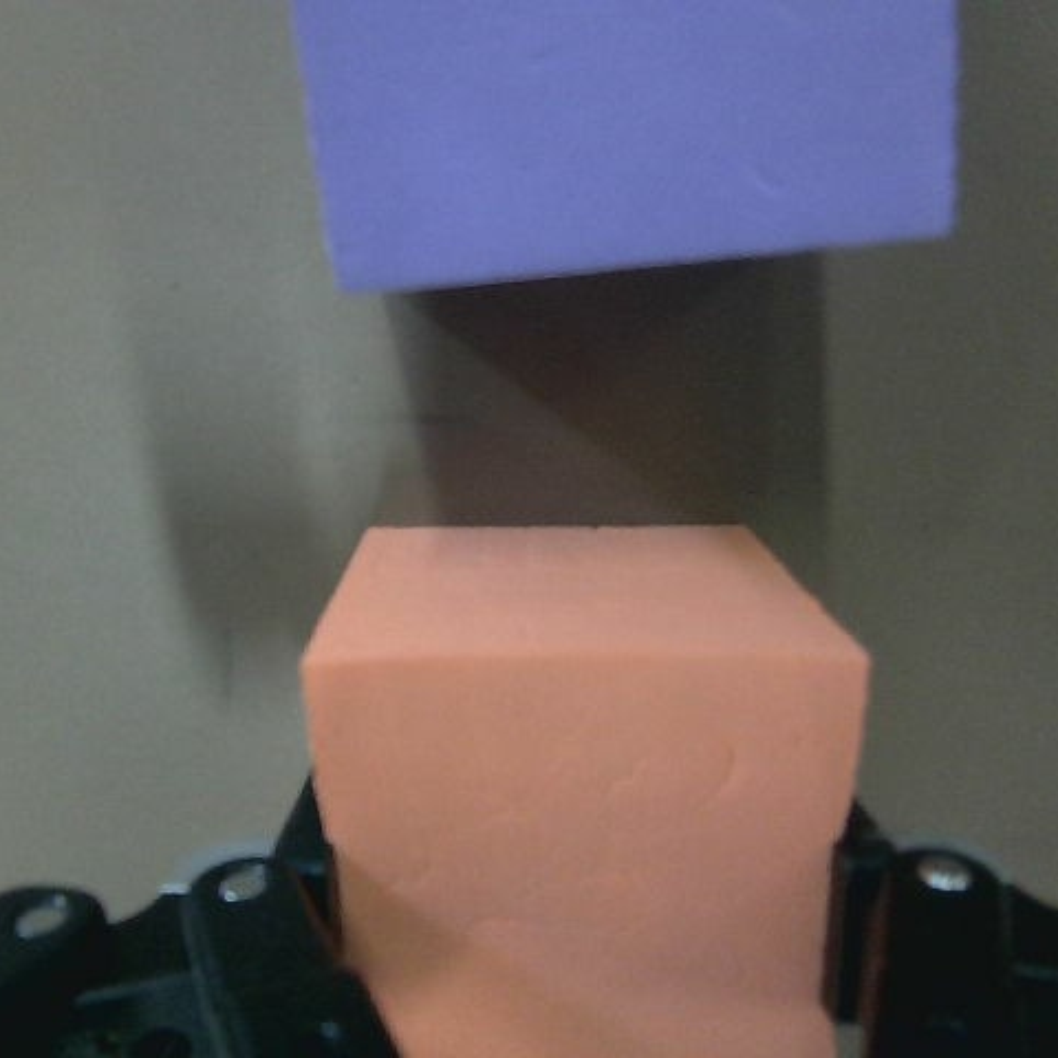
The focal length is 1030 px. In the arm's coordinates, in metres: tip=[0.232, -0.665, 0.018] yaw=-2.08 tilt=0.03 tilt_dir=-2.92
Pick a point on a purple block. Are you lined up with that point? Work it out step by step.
Purple block: at (501, 137)
Where the gripper would land: (566, 775)
Error right in the picture ≈ -0.010 m
Error up in the picture ≈ 0.087 m
Picture right, in the arm's axes = (cos(yaw), sin(yaw)) = (cos(-2.08), sin(-2.08)) = (-0.487, -0.873)
Picture up, in the arm's axes = (-sin(yaw), cos(yaw)) = (0.873, -0.487)
Move = error right × picture right + error up × picture up = -0.010 × (-0.487, -0.873) + 0.087 × (0.873, -0.487) = (0.081, -0.034) m
Goal = tip + move = (0.232, -0.665) + (0.081, -0.034) = (0.313, -0.699) m
Distance to move = √(0.081² + (-0.034)²) = 0.088 m
Lined up (within 0.02 m)? 0.088 ≥ 0.02, so no
